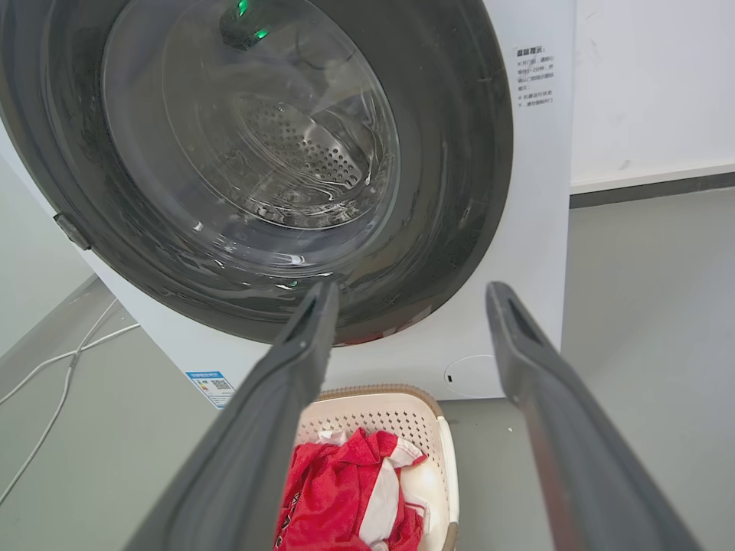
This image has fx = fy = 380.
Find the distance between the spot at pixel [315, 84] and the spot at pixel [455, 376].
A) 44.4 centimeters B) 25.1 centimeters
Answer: A
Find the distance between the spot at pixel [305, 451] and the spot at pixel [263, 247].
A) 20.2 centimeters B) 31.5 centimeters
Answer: B
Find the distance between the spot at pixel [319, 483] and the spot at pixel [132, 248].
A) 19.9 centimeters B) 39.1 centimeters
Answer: B
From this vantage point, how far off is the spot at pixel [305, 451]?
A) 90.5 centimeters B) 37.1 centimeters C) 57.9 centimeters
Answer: C
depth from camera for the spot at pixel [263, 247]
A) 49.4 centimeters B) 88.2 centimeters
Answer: A
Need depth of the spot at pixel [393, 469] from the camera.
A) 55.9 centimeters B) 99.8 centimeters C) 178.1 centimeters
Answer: A
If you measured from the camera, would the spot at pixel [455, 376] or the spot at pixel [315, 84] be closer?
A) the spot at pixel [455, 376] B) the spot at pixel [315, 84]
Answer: B
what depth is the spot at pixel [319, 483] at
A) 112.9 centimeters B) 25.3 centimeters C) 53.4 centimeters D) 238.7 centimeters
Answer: C
